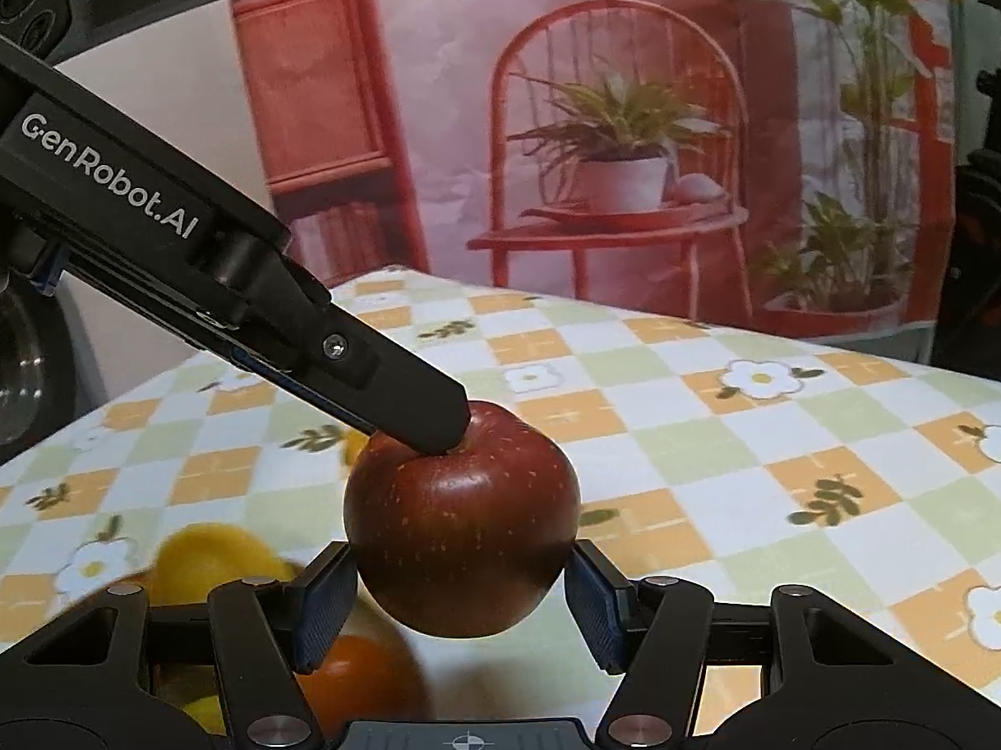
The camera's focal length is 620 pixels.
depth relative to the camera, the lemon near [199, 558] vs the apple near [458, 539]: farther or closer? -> Farther
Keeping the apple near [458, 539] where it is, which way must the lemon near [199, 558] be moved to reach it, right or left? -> Right
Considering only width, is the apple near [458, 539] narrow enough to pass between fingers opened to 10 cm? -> Yes
